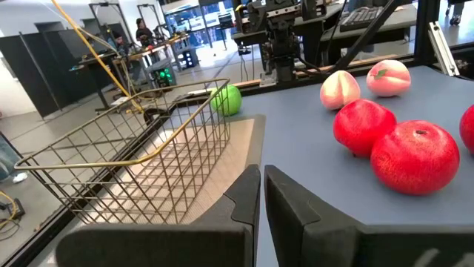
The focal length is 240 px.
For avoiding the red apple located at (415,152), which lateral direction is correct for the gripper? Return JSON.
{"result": "left"}
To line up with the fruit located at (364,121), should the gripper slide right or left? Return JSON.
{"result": "right"}
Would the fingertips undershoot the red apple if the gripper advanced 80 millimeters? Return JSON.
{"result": true}
